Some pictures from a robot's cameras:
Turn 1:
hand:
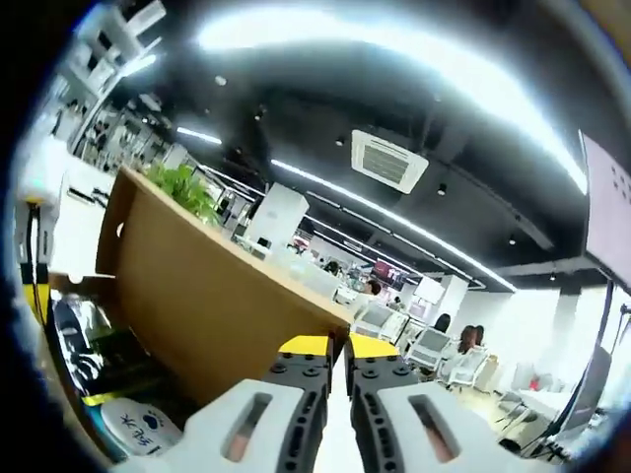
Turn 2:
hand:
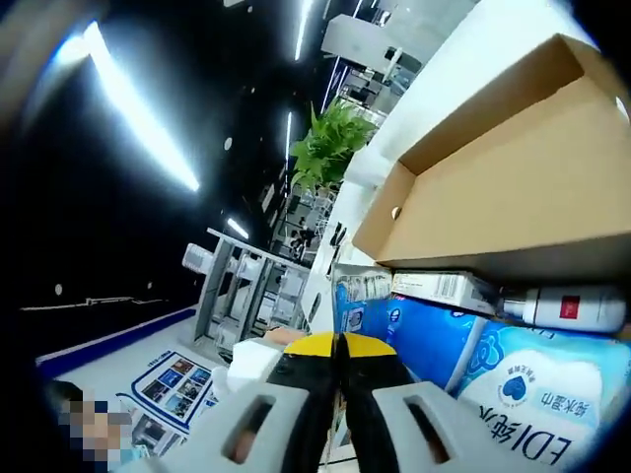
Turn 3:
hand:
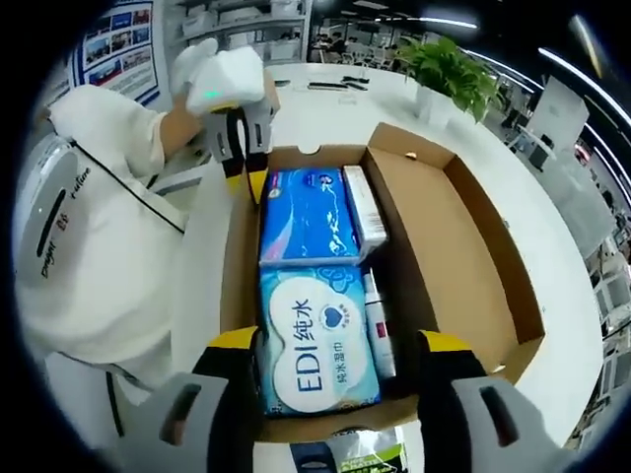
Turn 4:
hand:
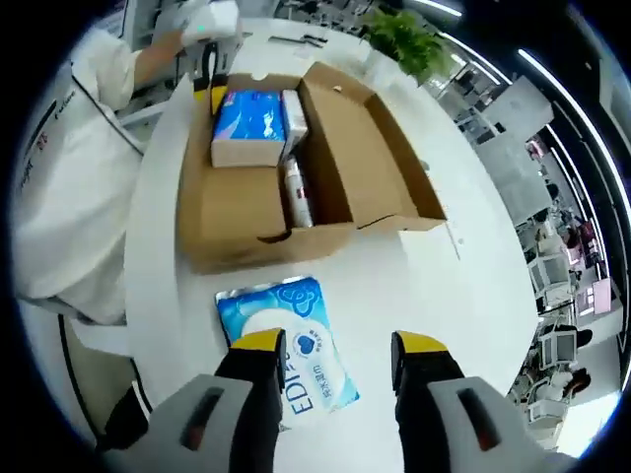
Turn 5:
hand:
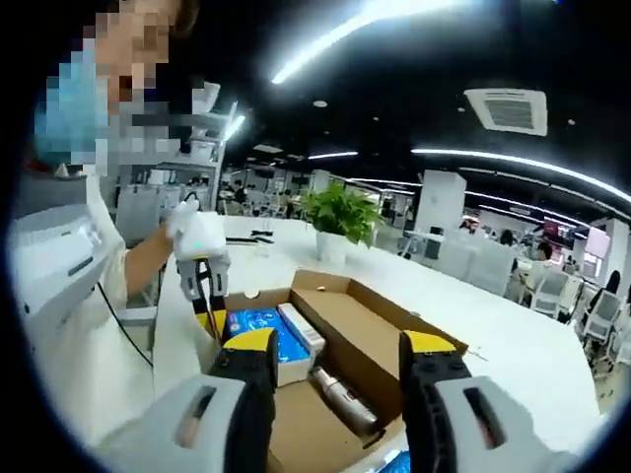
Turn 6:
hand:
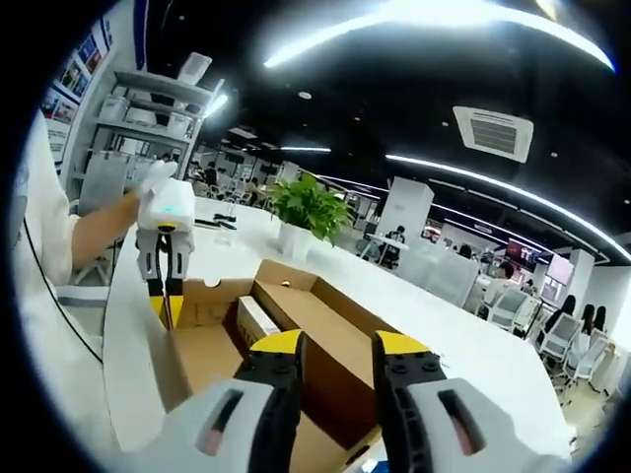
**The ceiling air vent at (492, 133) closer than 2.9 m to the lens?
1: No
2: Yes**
2

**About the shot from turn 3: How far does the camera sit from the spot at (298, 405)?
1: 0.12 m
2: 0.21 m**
1

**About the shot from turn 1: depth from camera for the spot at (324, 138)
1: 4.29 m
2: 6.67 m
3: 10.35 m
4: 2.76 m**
4

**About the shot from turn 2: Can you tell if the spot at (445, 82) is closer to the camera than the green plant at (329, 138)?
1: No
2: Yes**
2

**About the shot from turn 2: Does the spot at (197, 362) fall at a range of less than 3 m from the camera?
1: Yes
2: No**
1

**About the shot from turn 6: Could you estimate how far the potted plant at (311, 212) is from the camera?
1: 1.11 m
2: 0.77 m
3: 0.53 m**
2

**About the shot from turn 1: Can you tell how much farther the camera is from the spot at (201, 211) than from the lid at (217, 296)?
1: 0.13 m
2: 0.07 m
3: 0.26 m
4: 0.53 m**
4

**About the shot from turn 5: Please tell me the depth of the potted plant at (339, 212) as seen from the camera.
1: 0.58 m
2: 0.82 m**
2

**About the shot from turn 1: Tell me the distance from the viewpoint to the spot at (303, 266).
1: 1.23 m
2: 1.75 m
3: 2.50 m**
1

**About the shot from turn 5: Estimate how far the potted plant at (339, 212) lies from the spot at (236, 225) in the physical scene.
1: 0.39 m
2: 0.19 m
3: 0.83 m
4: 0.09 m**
3

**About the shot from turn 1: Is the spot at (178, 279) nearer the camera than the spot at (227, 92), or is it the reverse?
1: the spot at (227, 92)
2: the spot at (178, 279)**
2

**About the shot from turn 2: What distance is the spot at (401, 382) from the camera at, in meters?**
0.06 m

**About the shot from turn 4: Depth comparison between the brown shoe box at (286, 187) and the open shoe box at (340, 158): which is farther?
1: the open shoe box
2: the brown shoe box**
2

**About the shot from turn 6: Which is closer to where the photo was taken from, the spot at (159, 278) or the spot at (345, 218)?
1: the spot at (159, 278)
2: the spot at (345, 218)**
1

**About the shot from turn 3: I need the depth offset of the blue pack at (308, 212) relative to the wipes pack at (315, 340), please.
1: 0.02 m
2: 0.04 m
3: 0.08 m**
3

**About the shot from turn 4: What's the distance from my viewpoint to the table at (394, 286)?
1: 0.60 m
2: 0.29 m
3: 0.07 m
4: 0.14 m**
2

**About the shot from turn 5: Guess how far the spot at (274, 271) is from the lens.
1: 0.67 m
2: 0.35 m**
1

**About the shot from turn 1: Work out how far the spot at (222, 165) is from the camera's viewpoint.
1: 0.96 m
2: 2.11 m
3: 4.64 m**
3

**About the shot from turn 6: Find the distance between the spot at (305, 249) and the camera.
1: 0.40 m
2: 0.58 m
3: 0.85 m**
3

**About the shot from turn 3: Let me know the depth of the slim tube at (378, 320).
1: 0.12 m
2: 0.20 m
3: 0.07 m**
2

